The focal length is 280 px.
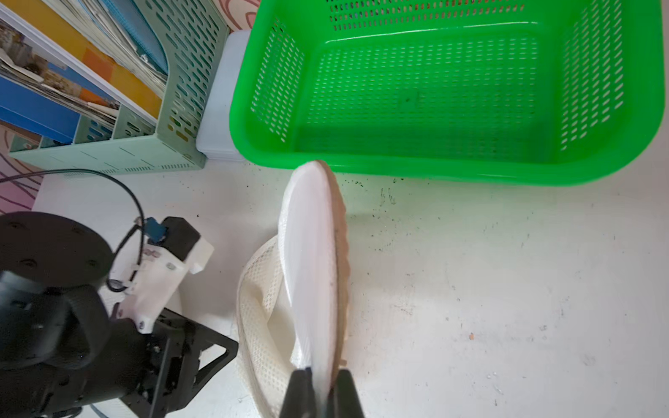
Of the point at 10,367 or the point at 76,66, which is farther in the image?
the point at 76,66

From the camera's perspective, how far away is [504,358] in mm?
274

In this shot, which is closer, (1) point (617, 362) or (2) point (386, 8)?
(1) point (617, 362)

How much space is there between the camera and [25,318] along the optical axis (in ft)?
0.480

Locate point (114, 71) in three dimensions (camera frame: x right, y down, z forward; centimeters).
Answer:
(-26.7, -15.5, 34.5)

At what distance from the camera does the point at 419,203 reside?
34.2cm

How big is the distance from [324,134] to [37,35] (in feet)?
1.032

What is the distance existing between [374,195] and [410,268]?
3.75 inches

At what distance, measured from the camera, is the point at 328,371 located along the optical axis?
0.267 feet

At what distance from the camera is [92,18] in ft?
0.991

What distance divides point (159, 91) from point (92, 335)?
1.070 ft

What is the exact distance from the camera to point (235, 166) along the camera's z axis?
0.433 m

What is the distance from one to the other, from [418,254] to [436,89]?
0.202 metres

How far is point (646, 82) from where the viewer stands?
229 millimetres

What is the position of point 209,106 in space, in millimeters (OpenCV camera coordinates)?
(-193, -146, 441)

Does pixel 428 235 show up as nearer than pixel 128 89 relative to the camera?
Yes

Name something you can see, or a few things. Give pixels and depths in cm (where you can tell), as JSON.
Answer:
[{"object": "white round mesh laundry bag", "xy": [309, 257]}, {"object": "green plastic basket", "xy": [462, 171], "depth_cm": 24.4}]

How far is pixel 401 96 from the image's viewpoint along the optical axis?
1.275 ft
